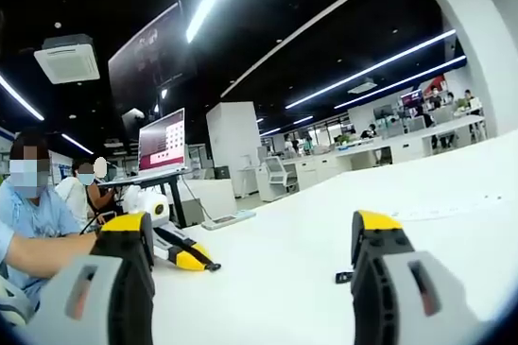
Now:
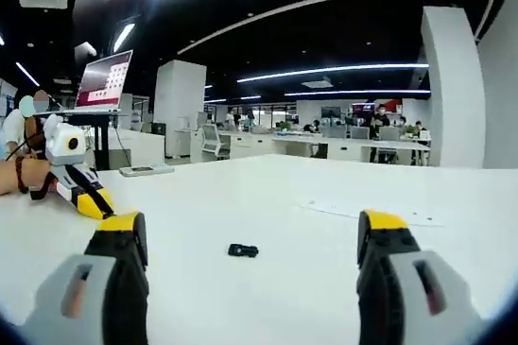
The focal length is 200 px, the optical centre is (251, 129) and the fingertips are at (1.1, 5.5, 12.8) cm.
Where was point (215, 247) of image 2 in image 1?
[320, 279]
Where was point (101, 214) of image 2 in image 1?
[203, 266]
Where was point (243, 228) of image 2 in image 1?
[337, 254]
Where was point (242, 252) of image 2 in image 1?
[347, 279]
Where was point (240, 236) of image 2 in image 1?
[339, 264]
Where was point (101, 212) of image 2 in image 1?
[203, 264]
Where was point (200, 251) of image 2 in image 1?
[309, 287]
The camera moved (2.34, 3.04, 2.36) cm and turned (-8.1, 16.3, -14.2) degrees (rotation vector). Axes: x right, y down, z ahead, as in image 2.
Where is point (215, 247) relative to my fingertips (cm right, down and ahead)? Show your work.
Match in image 1: (320, 279)
Lens distortion: too large to triangulate
Depth ≈ 20.2 cm
Right of the camera ≈ -4.3 cm
Down from the camera ≈ 13.9 cm
Offset = (right, down, depth) - fingertips = (-4.3, 13.9, 20.2) - (1.1, 5.5, 12.8) = (-5.4, 8.4, 7.4) cm
Between the fingers? no
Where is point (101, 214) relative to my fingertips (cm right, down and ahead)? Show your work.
Match in image 1: (203, 266)
Lens distortion: too large to triangulate
Depth ≈ 20.9 cm
Right of the camera ≈ -21.8 cm
Down from the camera ≈ 12.4 cm
Offset = (right, down, depth) - fingertips = (-21.8, 12.4, 20.9) - (1.1, 5.5, 12.8) = (-22.9, 6.9, 8.1) cm
Between the fingers? no
